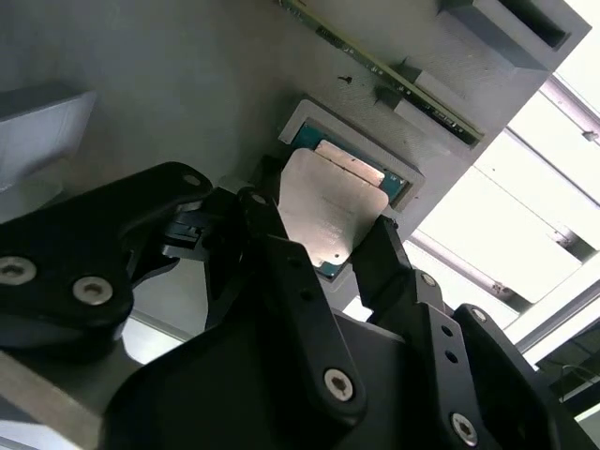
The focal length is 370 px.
Looking through the camera, point (506,382) is about 95 millimeters away.
The segment joining point (217,73) and point (179,126) has a length of 26 millimeters.
Measured point to point, point (506,382) and point (379,74) are 103 millimeters apart.
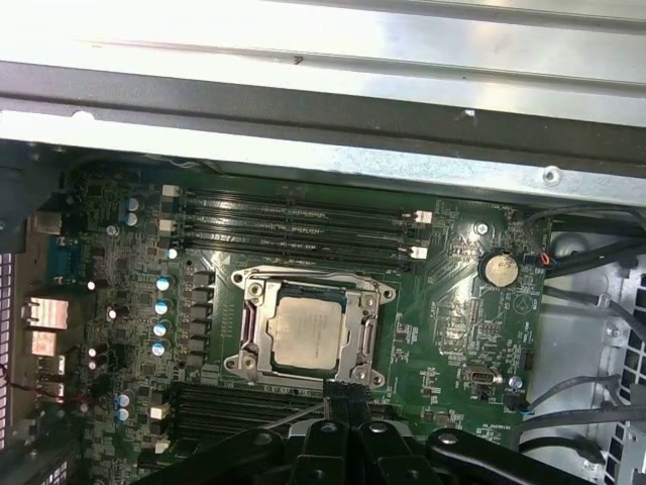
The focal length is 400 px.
Looking through the camera, point (67,215) is about 234 millimeters away.
The segment joining point (193,217) and point (272,324) has a length of 83 millimeters.
Measured point to point, point (557,333) and point (127,451) are 299 millimeters apart.
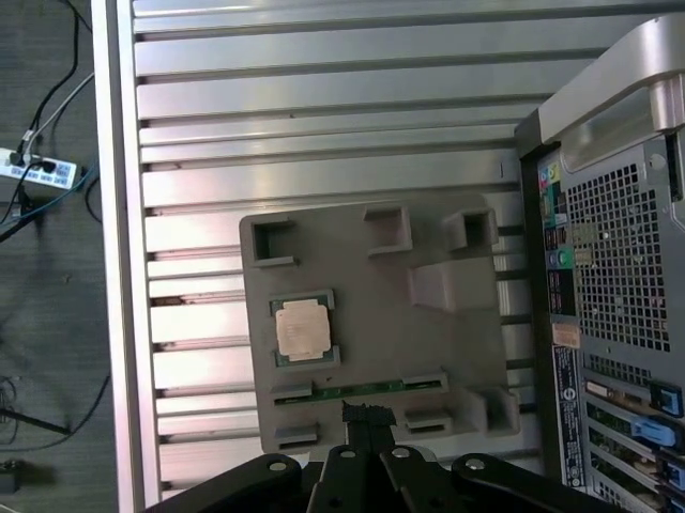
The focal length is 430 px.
Looking through the camera, point (35,199) is about 1181 millimeters away.
The segment joining point (66,417) and point (191,290) has a length of 1105 millimeters.
Measured point to point, point (625,100) and point (337,215) are 219 millimeters apart.
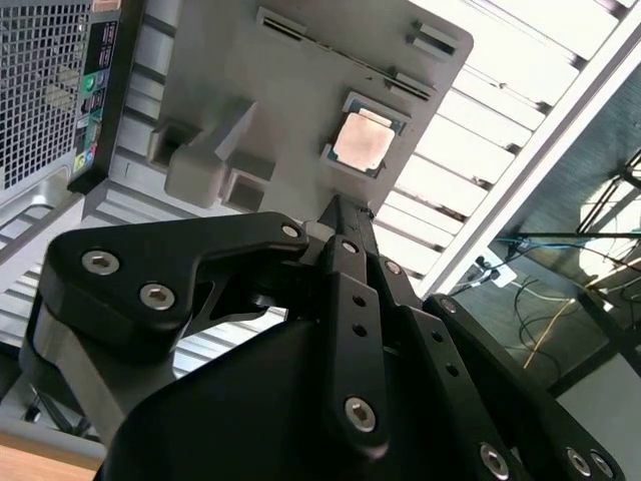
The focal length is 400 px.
Looking through the camera, point (543,76) is about 322 millimeters away.
The segment joining point (543,76) and point (574,278) has a length of 1342 millimeters.
Measured point to point, point (456,197) and point (389,174) are 73 millimeters apart.
